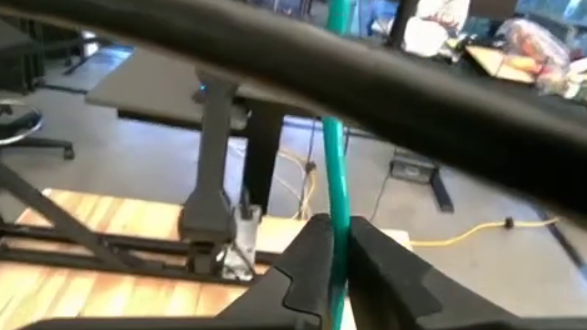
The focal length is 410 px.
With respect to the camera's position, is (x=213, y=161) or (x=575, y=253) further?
(x=575, y=253)

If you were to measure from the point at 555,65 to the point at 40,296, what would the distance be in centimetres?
229.2

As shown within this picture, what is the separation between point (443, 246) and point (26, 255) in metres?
1.90

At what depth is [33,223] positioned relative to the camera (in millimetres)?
735

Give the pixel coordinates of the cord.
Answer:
[336,168]

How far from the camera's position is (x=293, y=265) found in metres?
0.07

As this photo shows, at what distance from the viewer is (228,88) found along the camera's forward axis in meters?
0.57

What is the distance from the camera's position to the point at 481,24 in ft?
10.37

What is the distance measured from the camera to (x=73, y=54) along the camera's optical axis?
122.19 inches

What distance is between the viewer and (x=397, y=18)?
127.7 cm

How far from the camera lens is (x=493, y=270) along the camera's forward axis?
2007mm

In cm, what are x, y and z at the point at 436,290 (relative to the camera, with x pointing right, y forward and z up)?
(2.3, 6.5, -2.0)

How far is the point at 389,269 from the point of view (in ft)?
0.24

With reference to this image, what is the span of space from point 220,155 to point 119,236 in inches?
11.24

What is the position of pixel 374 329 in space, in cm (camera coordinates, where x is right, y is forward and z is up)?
(1.6, 7.8, -3.2)

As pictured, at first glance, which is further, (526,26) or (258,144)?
(526,26)

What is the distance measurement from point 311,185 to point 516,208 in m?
1.32

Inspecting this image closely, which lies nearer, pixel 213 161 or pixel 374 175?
pixel 213 161
